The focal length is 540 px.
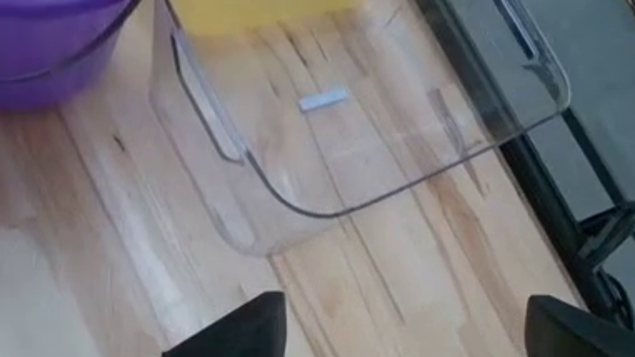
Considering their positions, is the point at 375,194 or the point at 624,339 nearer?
the point at 624,339

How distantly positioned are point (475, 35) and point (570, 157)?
1.637m

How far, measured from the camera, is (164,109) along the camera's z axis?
36.9cm

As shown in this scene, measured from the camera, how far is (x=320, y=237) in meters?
0.377

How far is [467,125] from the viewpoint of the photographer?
0.477 metres

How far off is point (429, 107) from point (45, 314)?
1.068ft

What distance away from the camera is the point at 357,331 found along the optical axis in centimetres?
35.8

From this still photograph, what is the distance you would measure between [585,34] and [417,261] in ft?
7.276

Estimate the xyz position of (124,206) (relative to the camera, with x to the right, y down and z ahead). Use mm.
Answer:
(-115, 17, 334)

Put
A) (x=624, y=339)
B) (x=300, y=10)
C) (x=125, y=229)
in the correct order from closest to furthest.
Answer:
(x=624, y=339)
(x=125, y=229)
(x=300, y=10)

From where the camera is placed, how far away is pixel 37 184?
0.320 m

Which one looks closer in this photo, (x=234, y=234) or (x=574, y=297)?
(x=234, y=234)

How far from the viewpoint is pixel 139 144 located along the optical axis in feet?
1.161

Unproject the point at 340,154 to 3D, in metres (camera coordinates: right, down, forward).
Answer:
(0.018, -0.017, 0.413)

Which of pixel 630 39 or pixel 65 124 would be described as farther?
pixel 630 39

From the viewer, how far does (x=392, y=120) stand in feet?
1.462

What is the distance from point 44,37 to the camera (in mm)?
236

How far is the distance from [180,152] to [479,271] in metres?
0.241

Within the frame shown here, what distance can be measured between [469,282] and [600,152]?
71.65 inches

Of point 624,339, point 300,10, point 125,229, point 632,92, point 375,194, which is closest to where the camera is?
point 624,339

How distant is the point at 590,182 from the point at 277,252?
1.812 meters

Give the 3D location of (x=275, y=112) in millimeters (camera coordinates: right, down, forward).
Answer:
(-29, -47, 405)

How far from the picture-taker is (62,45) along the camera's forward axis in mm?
248
